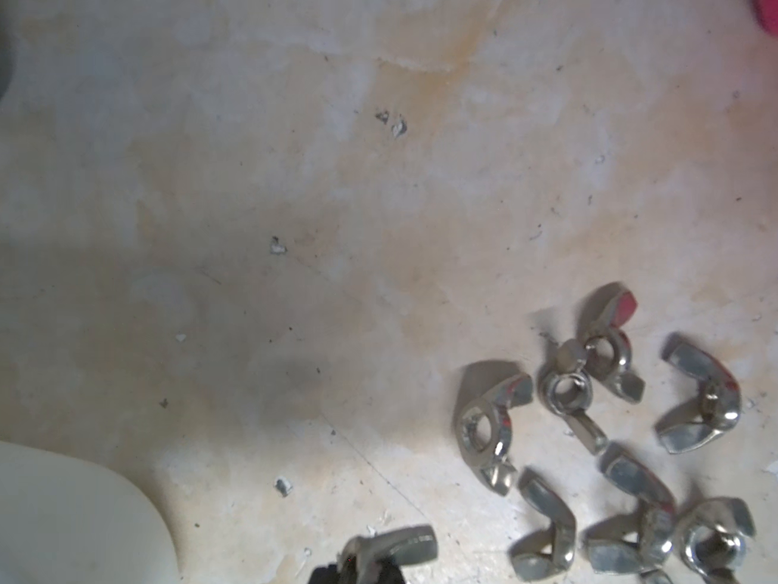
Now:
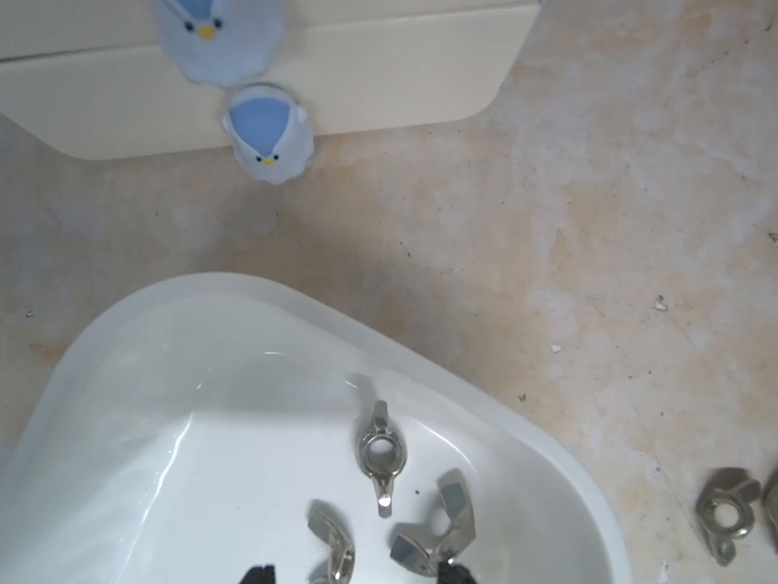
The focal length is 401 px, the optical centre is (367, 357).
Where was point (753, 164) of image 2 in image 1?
[332, 37]
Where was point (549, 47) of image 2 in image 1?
out of view
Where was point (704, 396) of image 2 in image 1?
[360, 334]
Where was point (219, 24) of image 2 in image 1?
out of view
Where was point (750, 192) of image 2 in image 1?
[339, 72]
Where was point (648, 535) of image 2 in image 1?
[346, 507]
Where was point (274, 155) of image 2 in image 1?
out of view
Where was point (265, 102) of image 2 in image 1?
out of view
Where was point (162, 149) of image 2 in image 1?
out of view
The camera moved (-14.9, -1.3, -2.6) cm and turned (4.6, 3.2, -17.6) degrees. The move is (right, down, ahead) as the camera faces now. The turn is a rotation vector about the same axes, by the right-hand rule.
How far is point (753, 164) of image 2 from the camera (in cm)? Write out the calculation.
Match in image 1: (332, 37)
Lens distortion: small, but non-square pixels can throw off triangulation
Estimated depth ≈ 16.4 cm
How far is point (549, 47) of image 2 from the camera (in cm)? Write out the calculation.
Match in image 1: out of view, so can't triangulate
Estimated depth ≈ 16.5 cm
